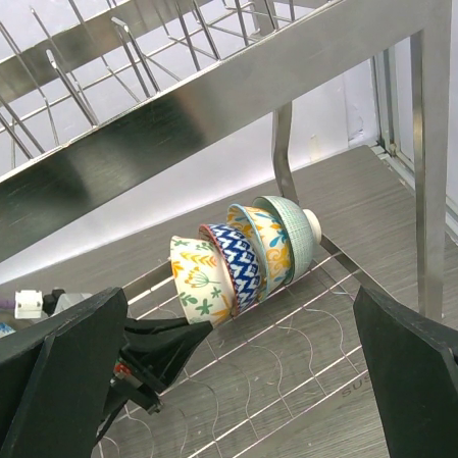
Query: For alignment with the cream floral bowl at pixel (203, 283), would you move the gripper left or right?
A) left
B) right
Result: A)
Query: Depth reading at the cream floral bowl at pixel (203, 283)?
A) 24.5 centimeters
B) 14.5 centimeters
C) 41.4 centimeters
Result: C)
